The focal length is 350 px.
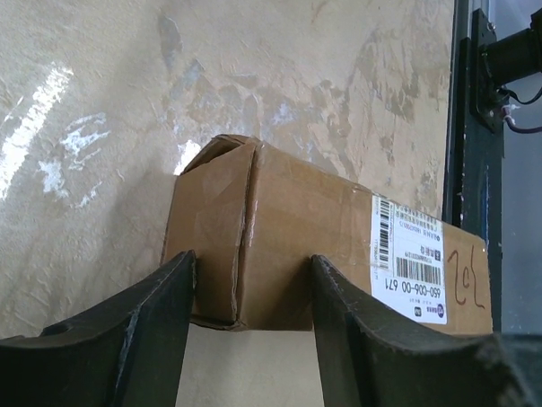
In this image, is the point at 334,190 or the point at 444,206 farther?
the point at 444,206

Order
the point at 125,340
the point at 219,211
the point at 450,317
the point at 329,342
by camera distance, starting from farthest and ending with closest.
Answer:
the point at 450,317 → the point at 219,211 → the point at 329,342 → the point at 125,340

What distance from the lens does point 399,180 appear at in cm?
33.9

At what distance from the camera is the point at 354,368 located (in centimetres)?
7.4

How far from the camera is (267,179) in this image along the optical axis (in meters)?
0.137

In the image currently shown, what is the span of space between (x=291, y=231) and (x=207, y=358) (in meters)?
0.094

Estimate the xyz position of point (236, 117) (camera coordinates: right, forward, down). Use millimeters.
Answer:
(-22, 221, -55)

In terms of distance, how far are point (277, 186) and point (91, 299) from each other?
0.098m

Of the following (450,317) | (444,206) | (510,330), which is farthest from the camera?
(510,330)

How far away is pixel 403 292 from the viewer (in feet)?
0.610

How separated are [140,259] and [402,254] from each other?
0.137 m

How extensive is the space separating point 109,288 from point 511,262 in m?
0.536

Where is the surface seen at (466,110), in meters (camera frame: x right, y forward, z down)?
(0.260, 0.462, -0.124)

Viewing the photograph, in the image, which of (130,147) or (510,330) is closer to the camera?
(130,147)

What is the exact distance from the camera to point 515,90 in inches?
21.77

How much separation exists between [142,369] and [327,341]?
0.054 m

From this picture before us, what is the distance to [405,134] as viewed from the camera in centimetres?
35.9

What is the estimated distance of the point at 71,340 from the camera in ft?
0.204

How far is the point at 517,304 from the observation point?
19.11 inches

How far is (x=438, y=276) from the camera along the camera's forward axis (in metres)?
0.210

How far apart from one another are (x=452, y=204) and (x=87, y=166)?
396mm

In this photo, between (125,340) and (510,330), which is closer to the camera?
(125,340)

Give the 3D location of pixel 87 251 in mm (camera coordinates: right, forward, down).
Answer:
(-83, 157, 21)
